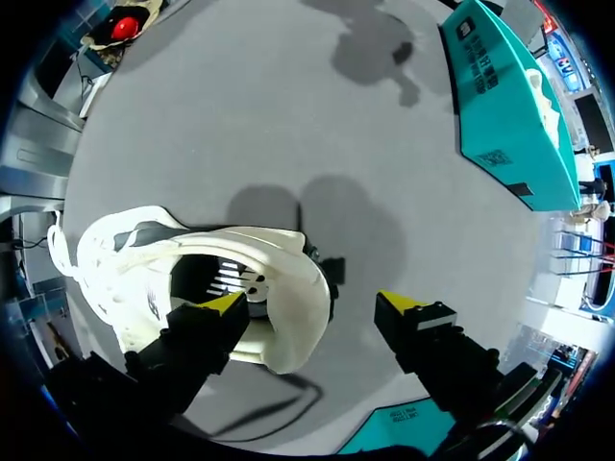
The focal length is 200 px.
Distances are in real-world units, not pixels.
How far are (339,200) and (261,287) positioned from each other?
10.9 centimetres

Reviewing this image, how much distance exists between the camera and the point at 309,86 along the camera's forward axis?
0.194 metres

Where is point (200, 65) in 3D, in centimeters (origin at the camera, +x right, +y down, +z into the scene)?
(-14.3, -20.5, 17.9)

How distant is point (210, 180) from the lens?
0.605 feet

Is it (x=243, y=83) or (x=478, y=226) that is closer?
(x=243, y=83)

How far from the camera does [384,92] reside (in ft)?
0.664

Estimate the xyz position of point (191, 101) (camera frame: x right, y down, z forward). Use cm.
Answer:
(-13.9, -14.3, 18.0)

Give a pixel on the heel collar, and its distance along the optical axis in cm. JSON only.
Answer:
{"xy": [288, 288], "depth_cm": 9.7}

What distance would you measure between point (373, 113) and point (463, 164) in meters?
0.147

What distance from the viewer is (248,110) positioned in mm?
187

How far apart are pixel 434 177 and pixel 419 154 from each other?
0.110 ft

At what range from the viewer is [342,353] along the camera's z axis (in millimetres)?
197

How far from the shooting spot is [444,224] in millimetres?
209

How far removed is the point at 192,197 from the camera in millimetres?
182

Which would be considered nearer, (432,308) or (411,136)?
(432,308)

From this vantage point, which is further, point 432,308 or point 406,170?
point 406,170

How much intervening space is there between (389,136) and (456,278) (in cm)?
20.1

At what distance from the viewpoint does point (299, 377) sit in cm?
19.3
